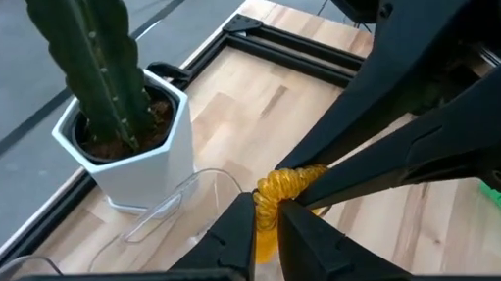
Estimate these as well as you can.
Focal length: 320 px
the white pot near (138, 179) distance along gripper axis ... 21.1 cm
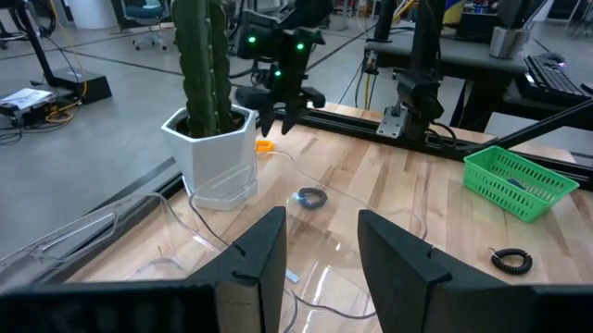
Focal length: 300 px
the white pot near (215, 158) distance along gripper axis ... 32.1 cm
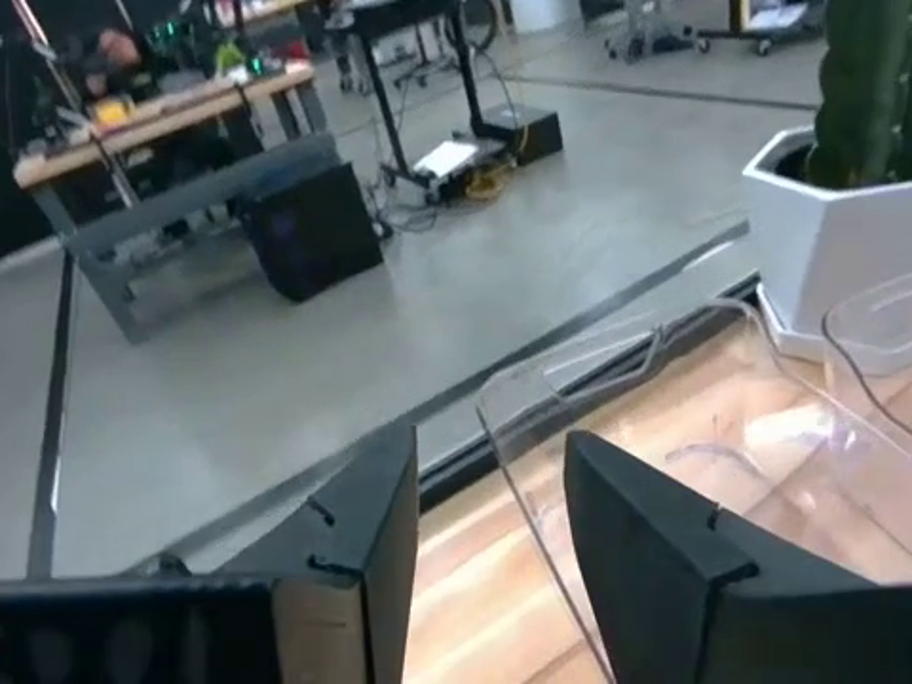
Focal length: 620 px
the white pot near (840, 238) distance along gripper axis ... 28.1 cm
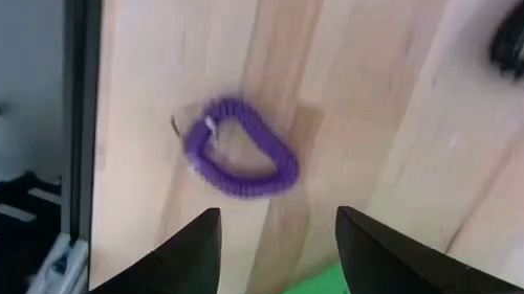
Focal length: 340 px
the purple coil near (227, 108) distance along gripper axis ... 5.3 cm
